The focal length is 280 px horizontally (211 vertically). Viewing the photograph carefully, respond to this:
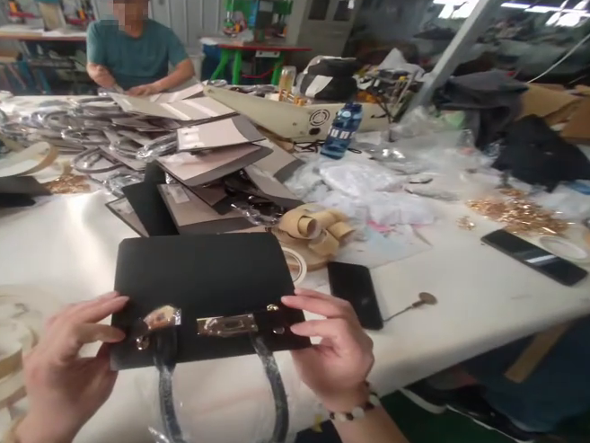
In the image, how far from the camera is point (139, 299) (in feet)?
0.823

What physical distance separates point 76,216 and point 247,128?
43.3cm

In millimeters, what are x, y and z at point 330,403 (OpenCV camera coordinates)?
(28, 219, 287)

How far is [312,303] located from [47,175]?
776 mm

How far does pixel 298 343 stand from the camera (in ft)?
0.921

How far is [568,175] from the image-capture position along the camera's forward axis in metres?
1.093

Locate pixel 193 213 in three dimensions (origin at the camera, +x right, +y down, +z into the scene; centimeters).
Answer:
(-19.2, -2.1, 51.4)

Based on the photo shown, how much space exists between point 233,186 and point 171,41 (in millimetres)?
1420

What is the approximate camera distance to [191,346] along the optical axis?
244mm

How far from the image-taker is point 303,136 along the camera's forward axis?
100.1cm

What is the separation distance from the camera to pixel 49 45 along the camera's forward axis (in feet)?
7.606

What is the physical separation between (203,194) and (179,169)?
0.268ft

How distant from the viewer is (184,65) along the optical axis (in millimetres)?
1438

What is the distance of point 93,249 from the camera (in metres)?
0.452

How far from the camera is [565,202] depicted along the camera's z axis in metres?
0.938

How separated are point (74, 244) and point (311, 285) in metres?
0.442

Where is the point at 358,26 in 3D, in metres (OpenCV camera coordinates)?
(0.902, -3.817, 4.324)
